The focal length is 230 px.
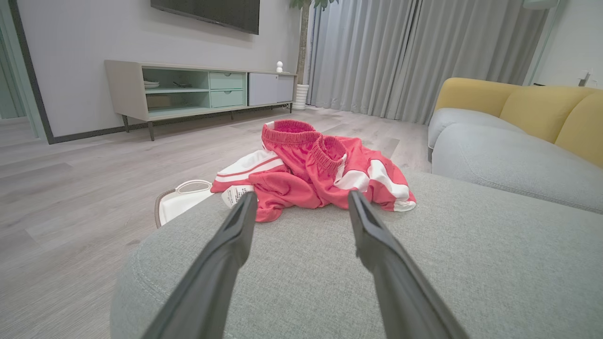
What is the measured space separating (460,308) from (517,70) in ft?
12.99

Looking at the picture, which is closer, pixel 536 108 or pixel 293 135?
pixel 293 135

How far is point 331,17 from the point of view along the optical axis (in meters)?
3.56

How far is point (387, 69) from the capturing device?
11.308ft

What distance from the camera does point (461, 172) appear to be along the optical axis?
711 millimetres

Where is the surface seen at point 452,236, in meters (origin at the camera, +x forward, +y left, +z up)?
(0.277, -0.185, -0.069)

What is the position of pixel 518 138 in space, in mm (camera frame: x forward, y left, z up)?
(1025, -1002, 190)

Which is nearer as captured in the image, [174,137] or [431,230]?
[431,230]

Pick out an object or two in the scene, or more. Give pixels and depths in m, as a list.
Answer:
- TV cabinet (188, 90): 1.744 m

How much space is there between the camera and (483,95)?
2.32 meters

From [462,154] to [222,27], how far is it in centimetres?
241.2

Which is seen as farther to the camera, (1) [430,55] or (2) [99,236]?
(1) [430,55]

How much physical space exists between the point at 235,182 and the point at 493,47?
3.93m

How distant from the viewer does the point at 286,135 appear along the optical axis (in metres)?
0.32

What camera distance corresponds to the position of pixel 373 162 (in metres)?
0.32

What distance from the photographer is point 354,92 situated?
3756 mm

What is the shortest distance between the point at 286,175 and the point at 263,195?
40 mm

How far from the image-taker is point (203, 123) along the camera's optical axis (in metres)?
2.21
